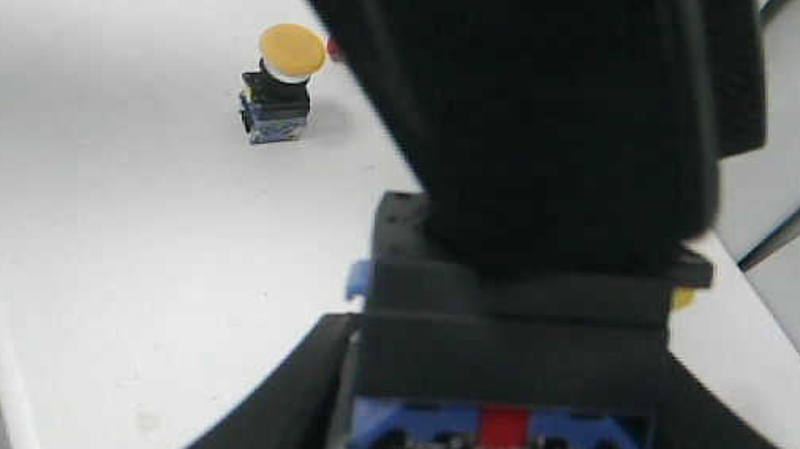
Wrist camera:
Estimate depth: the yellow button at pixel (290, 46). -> Looks like 45.6 cm.
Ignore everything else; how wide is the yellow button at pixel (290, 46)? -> I'd estimate 3.7 cm.
